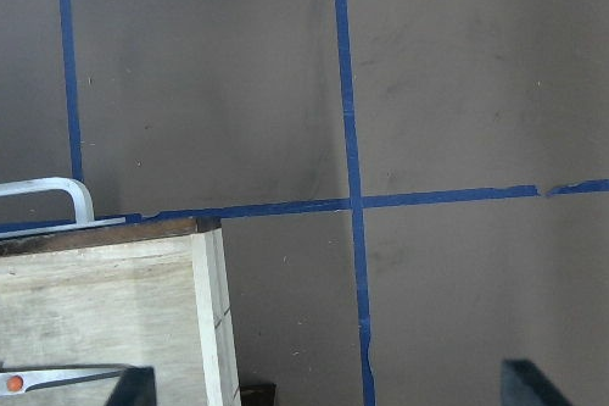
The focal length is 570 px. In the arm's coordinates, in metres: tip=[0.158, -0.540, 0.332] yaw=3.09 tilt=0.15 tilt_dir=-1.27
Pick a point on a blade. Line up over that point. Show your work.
Blade: pixel (0, 384)
Where the gripper would land: (320, 251)
Error right in the image: about -0.221 m
Error up in the image: about -0.077 m
Image right, in the arm's axes = (cos(yaw), sin(yaw)) = (cos(3.09), sin(3.09)) = (-0.999, 0.052)
Image up, in the arm's axes = (-sin(yaw), cos(yaw)) = (-0.052, -0.999)
Move = error right * image right + error up * image up = -0.221 * (-0.999, 0.052) + (-0.077) * (-0.052, -0.999) = (0.225, 0.065) m
Target = tip + move = (0.158, -0.540) + (0.225, 0.065) = (0.383, -0.475) m
Length of the move = sqrt(0.225^2 + 0.065^2) = 0.234 m
Lined up before the move (within 0.02 m)? 0.234 >= 0.02, so no
